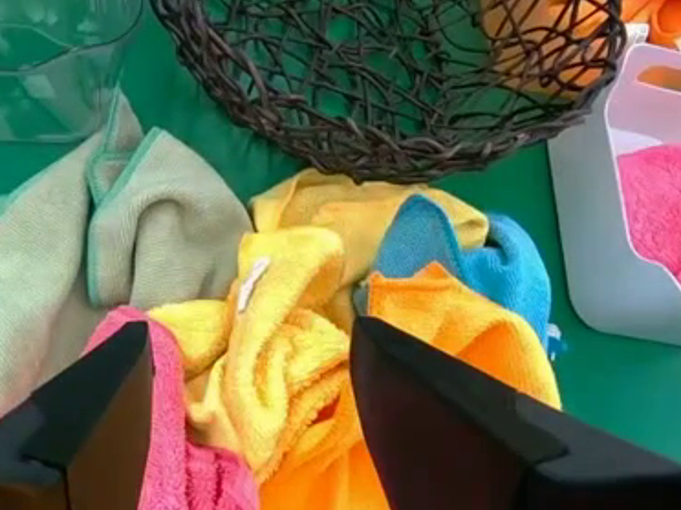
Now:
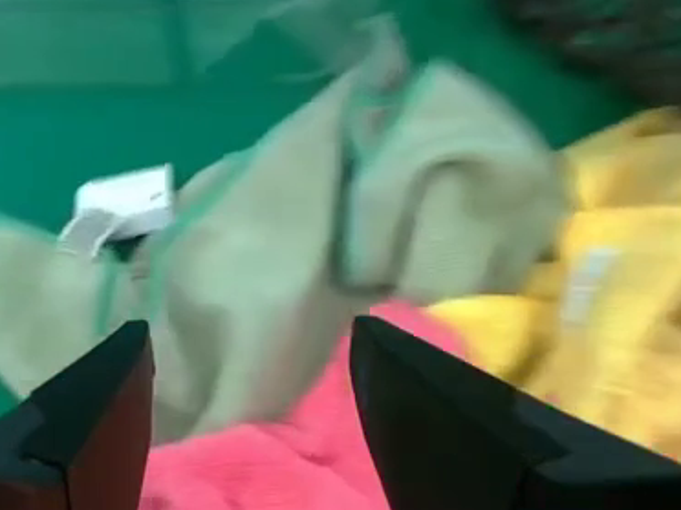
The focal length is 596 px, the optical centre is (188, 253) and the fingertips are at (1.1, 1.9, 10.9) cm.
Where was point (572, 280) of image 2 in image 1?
[242, 282]
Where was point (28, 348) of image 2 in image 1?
out of view
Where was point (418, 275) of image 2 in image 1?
[141, 288]
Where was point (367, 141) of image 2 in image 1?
[104, 188]
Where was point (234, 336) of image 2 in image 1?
out of view
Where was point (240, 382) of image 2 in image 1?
out of view
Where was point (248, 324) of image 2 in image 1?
[3, 336]
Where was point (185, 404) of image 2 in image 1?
out of view
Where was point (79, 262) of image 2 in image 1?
out of view
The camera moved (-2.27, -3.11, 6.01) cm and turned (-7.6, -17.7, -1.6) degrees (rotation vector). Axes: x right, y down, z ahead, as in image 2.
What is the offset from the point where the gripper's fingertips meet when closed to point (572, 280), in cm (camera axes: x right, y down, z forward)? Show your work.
In image 1: (242, 282)
Lens distortion: small
Without the rotation = (242, 282) rotated by (7.6, 17.7, 1.6) degrees = (440, 206)
Parallax in x = 440 - 572 = -132 px
Pixels from centre = 440 - 188 = 252 px
Depth = (focal length * move right - pixels from centre * move ahead) / parallax = (596 * (-2.27) - 252 * 6.01) / (-132) = (-1352.92 - 1514.52) / (-132) = -2867.44 / (-132) = 21.7 cm
Right of the camera = (x - centre x) * depth / focal length = (572 - 188) * 21.7 / 596 = 14.0 cm
Down from the camera = (y - centre y) * depth / focal length = (280 - 253) * 21.7 / 596 = 1.0 cm
Offset = (right, down, depth) - fingertips = (14.0, 1.0, 21.7) - (1.1, 1.9, 10.9) = (12.9, -0.9, 10.8) cm
Between the fingers? no
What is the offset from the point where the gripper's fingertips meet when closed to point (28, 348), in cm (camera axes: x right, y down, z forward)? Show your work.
In image 1: out of view, so can't triangulate
Estimated depth ≈ 27.1 cm
Right of the camera = (x - centre x) * depth / focal length = (28 - 188) * 27.1 / 596 = -7.3 cm
Down from the camera = (y - centre y) * depth / focal length = (348 - 253) * 27.1 / 596 = 4.3 cm
Offset = (right, down, depth) - fingertips = (-7.3, 4.3, 27.1) - (1.1, 1.9, 10.9) = (-8.4, 2.4, 16.2) cm
Between the fingers? no
